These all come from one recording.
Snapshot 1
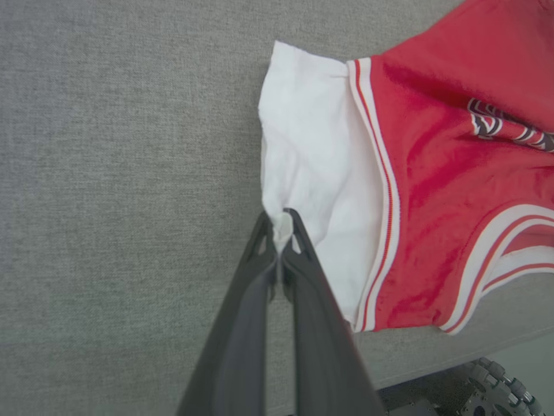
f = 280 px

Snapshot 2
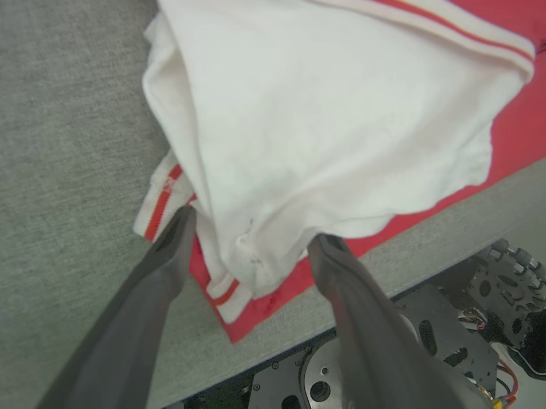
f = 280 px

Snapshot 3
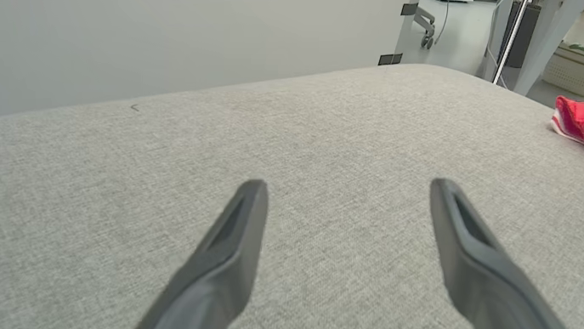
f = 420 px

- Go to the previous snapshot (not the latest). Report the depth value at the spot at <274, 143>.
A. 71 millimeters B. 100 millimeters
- B
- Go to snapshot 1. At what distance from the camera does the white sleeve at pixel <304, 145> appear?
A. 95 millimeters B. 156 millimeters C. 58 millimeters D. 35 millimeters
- B
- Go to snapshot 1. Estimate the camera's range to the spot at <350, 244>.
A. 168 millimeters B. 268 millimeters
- A
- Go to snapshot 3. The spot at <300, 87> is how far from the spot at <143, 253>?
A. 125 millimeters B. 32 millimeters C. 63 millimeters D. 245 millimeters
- D
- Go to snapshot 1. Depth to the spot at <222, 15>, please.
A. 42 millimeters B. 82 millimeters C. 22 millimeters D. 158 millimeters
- D
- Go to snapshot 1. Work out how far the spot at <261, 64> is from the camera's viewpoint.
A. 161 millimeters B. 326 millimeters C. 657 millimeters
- A
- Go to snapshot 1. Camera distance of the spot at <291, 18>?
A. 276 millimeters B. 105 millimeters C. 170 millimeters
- C
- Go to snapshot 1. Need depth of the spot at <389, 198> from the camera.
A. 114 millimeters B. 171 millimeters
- B
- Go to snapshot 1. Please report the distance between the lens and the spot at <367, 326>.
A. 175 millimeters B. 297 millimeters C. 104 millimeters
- A
